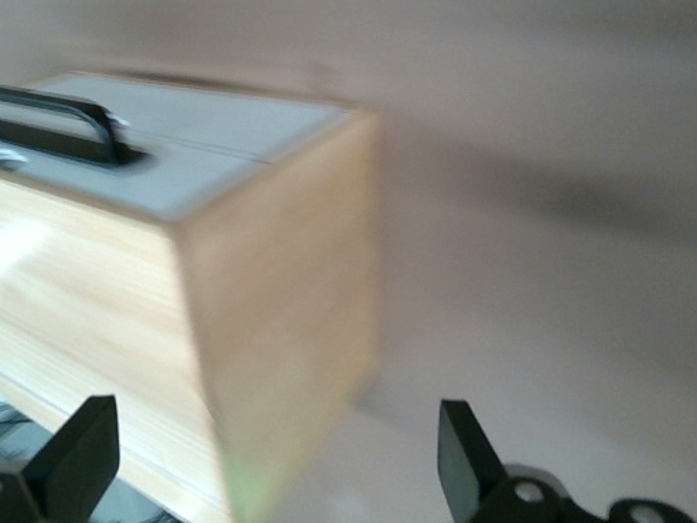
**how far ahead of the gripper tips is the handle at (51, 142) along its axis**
8 in

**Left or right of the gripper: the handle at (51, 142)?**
left

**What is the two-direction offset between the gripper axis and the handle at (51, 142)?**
left by 6 in, then up by 3 in

